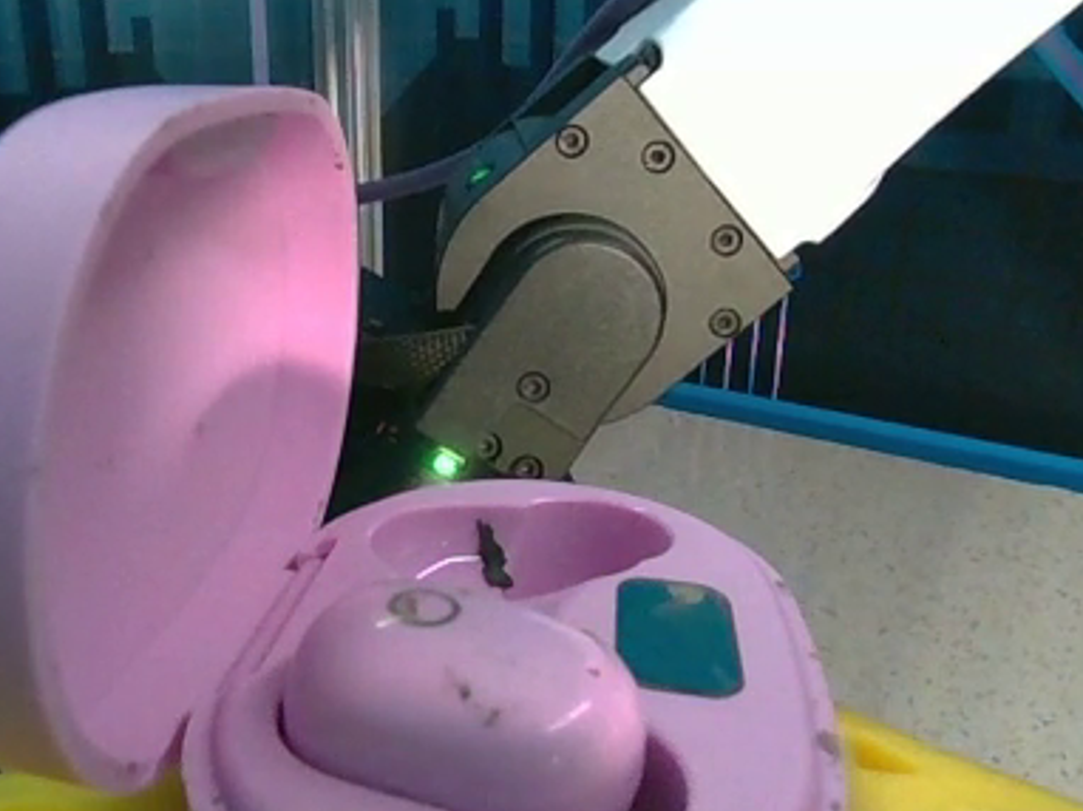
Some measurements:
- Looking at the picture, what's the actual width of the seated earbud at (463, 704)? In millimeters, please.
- about 12 millimeters
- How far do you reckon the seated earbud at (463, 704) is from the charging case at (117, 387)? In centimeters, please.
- about 3 centimeters
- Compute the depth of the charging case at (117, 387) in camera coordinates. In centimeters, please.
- about 7 centimeters
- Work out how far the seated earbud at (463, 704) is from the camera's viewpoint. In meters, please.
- about 0.06 meters
